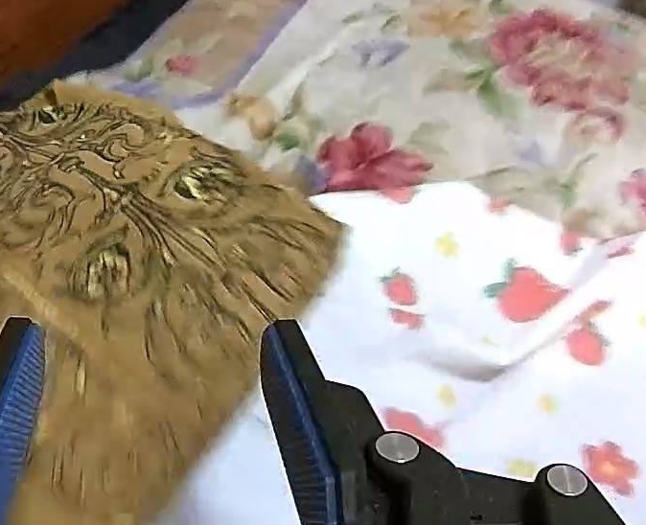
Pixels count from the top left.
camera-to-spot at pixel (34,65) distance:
81 cm.
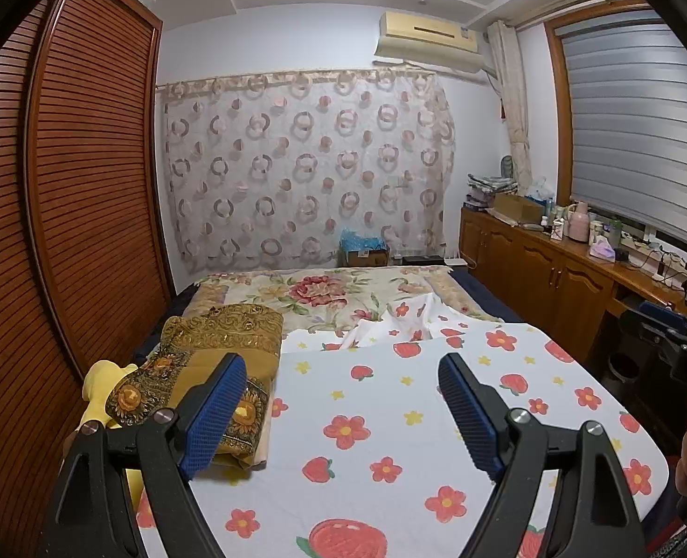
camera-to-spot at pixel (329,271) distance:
156 cm.
